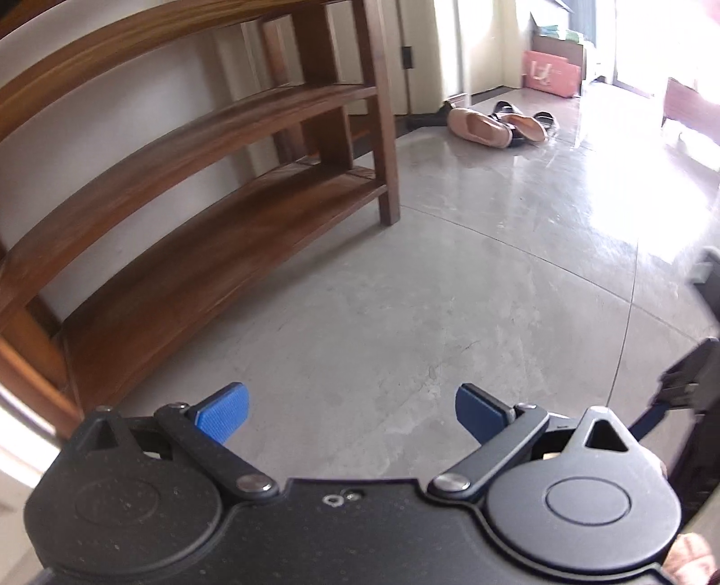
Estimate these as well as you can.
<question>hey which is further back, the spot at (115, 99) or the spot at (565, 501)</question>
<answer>the spot at (115, 99)</answer>
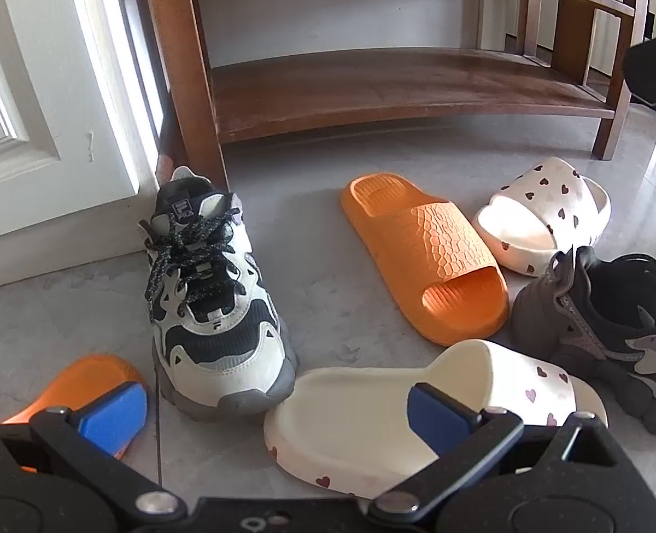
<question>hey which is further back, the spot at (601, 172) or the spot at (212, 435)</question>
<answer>the spot at (601, 172)</answer>
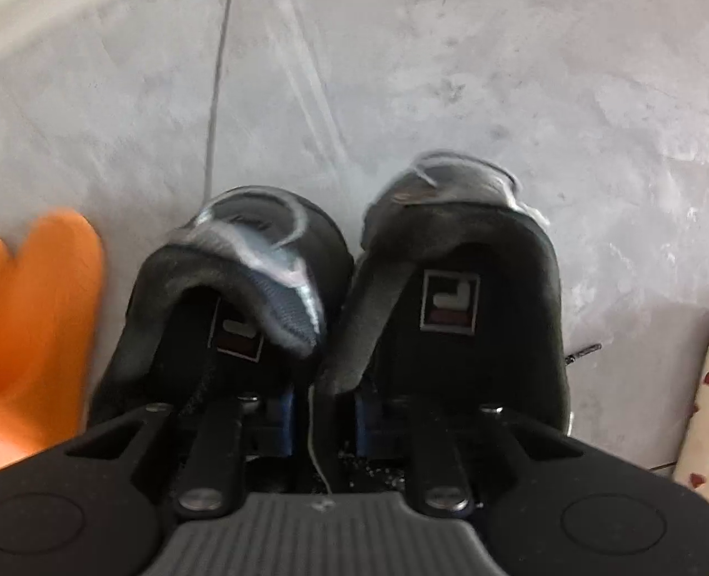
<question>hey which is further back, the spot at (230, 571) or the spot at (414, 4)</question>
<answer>the spot at (414, 4)</answer>
